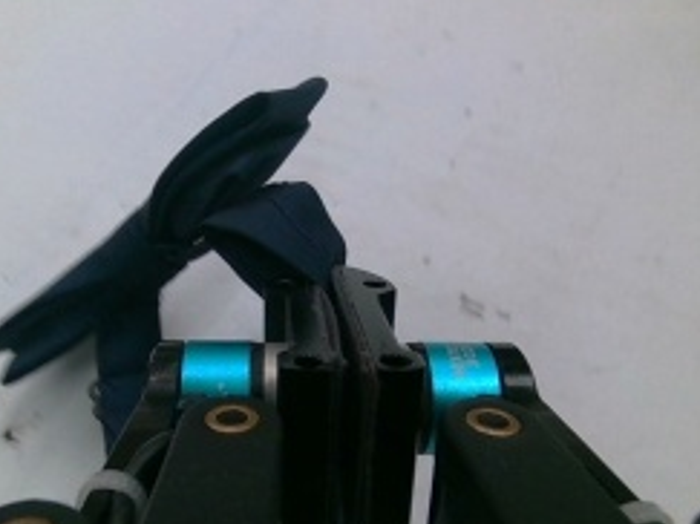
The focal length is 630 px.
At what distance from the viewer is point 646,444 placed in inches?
7.02

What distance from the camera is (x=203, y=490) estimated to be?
5.8 cm

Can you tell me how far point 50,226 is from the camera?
0.216 meters

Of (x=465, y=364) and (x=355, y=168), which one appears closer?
(x=465, y=364)

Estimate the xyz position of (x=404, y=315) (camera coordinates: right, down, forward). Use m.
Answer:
(0.016, 0.017, 0.198)

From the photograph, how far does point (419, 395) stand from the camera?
0.272 ft

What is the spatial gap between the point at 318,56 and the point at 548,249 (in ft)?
0.405

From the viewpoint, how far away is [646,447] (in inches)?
7.00

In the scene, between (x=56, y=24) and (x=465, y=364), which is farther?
(x=56, y=24)

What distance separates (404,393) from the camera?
0.270ft

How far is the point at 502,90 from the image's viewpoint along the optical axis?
0.253 meters

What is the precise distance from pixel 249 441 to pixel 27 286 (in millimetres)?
168

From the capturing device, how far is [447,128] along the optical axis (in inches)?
9.53

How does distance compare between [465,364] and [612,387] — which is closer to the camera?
[465,364]

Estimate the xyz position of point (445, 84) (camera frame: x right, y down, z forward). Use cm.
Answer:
(3.6, -6.9, 25.5)

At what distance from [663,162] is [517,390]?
176 mm

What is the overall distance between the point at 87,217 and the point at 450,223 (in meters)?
0.128
